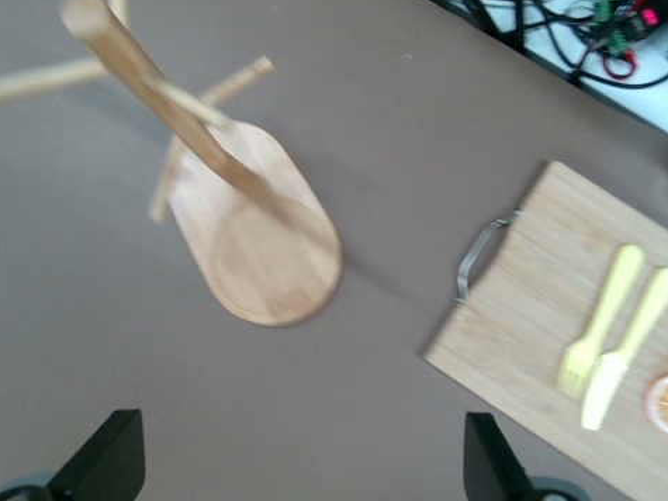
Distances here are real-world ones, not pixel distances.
Pixel [189, 9] and pixel [641, 331] are 574 millimetres apart.
Pixel [26, 194] lies at roughly 575 millimetres from the camera.
Relative to the camera, pixel [641, 331] sits at a depth of 516 millimetres.
By my estimate, pixel [142, 270] is 562 millimetres from the camera.
In the real scene, pixel [26, 194] and pixel [523, 344] are separated by 533 millimetres, point to point.
The z-distance from the camera to pixel [470, 193] is 558 millimetres.
The camera sees pixel [241, 403] at a depth of 544 millimetres.
The actual distance between pixel [241, 403] and pixel [142, 270] is close to 168 millimetres.
